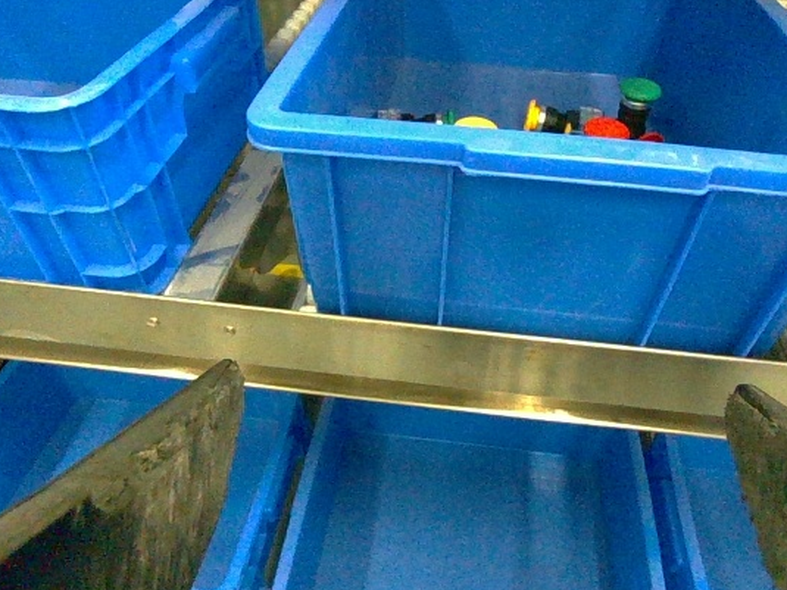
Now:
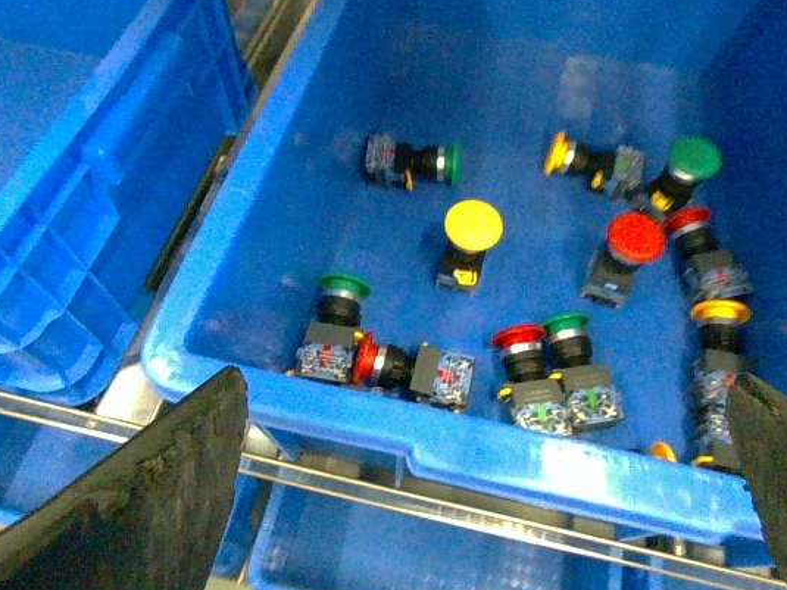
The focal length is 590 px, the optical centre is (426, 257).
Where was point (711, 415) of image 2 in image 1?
hidden
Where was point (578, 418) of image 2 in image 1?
hidden
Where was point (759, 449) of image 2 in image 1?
on the gripper
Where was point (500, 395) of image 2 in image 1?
hidden
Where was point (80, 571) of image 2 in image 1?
on the gripper
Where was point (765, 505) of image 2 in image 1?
on the gripper
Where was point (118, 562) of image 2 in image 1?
on the gripper
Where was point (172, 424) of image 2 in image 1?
on the gripper
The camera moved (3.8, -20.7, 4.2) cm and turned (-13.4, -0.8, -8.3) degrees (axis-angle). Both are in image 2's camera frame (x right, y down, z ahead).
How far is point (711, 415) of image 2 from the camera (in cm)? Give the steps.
Match in image 1: hidden, so can't triangulate
Estimated depth ≈ 36.5 cm
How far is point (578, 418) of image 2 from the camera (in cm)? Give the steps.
Match in image 1: hidden, so can't triangulate
Estimated depth ≈ 34.8 cm
